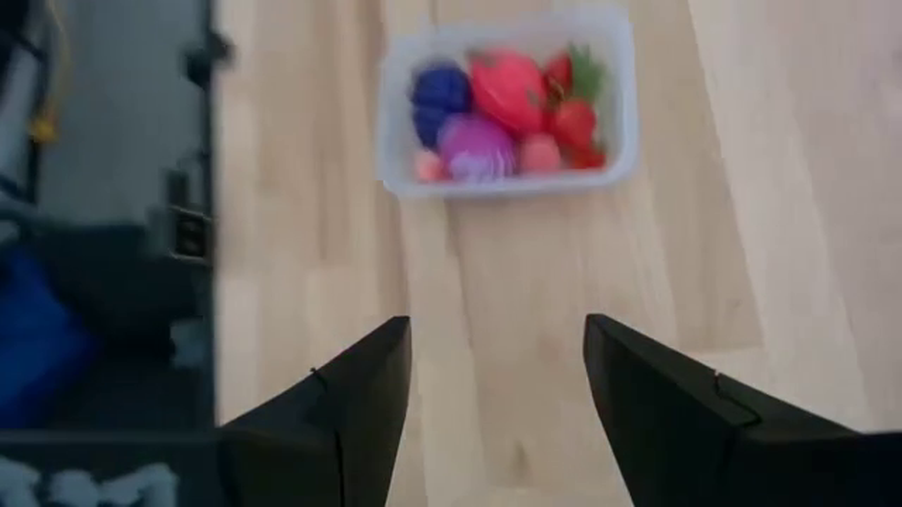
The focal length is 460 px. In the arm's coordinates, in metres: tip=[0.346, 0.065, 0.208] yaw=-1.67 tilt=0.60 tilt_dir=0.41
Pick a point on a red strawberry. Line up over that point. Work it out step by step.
Red strawberry: at (505, 75)
Where the gripper would land: (568, 329)
Gap right in the image ≈ -0.031 m
Gap up in the image ≈ 0.166 m
Image right, in the arm's axes = (cos(yaw), sin(yaw)) = (cos(-1.67), sin(-1.67)) = (-0.099, -0.995)
Image up, in the arm's axes = (-sin(yaw), cos(yaw)) = (0.995, -0.099)
Move = gap right × image right + gap up × image up = -0.031 × (-0.099, -0.995) + 0.166 × (0.995, -0.099) = (0.168, 0.014) m
Goal = tip + move = (0.346, 0.065) + (0.168, 0.014) = (0.514, 0.079) m
Length of the move = √(0.168² + 0.014²) = 0.169 m
Lined up already (within 0.02 m)? 0.169 ≥ 0.02, so no
